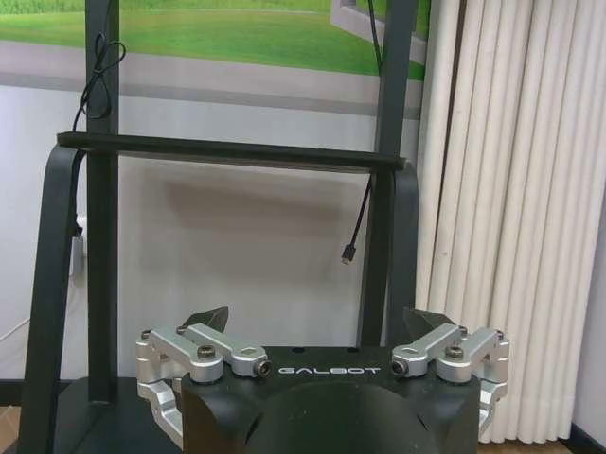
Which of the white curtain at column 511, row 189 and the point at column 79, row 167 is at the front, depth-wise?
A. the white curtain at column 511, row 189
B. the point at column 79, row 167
B
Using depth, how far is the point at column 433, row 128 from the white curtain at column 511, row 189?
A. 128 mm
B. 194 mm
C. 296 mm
B
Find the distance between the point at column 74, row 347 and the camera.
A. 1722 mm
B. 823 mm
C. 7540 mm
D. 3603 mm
B
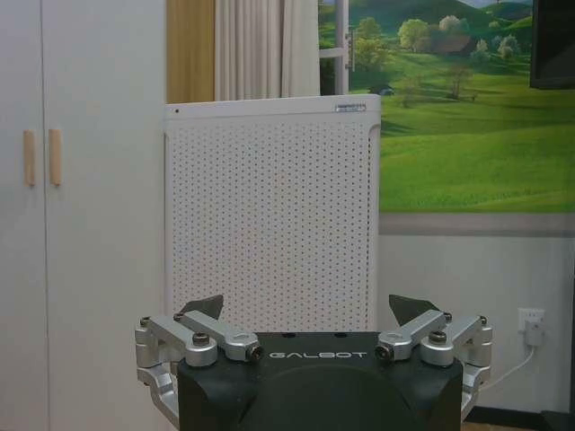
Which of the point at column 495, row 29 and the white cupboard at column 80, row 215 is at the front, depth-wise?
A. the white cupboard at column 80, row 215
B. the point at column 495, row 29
A
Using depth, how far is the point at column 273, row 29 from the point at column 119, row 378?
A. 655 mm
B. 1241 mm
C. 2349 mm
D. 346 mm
B
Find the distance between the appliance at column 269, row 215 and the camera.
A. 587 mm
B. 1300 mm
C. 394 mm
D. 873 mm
D
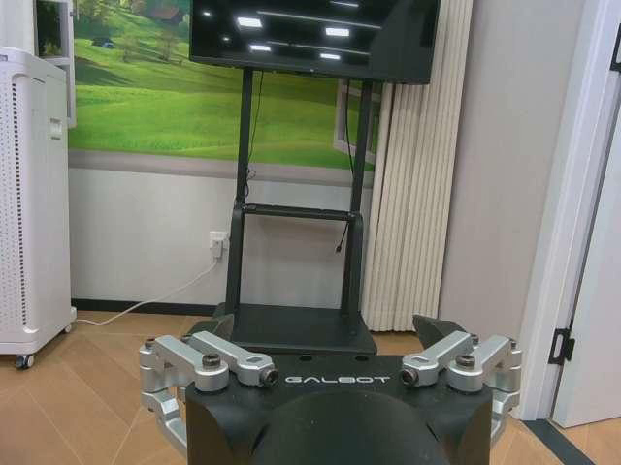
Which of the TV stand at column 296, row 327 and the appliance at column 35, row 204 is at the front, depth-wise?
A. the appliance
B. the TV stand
A
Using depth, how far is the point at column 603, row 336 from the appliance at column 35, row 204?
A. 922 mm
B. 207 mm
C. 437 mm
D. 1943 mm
D
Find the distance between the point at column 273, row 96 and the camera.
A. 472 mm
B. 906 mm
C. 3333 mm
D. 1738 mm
D
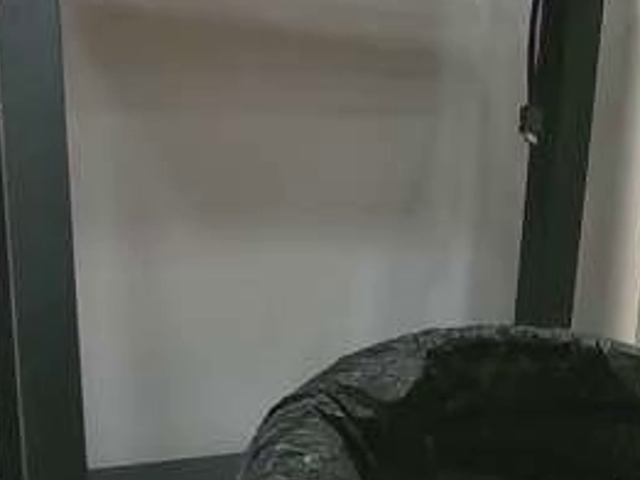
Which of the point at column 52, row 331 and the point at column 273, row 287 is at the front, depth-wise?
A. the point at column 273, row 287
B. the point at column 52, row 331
B
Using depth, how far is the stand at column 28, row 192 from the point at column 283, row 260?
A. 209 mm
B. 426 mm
B
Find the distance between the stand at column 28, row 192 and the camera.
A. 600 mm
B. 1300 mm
A
